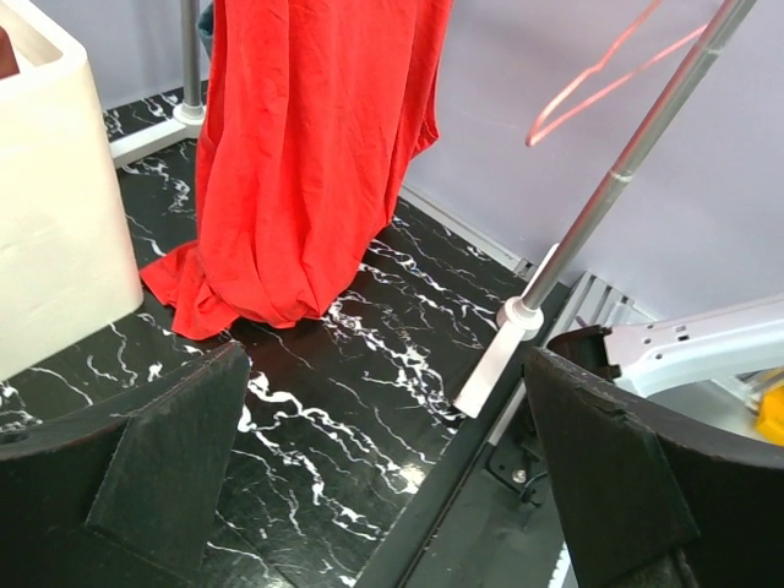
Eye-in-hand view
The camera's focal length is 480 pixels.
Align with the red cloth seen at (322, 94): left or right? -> Left
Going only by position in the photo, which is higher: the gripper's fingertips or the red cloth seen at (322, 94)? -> The red cloth seen at (322, 94)
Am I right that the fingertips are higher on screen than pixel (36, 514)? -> Yes
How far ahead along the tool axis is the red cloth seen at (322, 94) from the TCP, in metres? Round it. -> 0.37 m
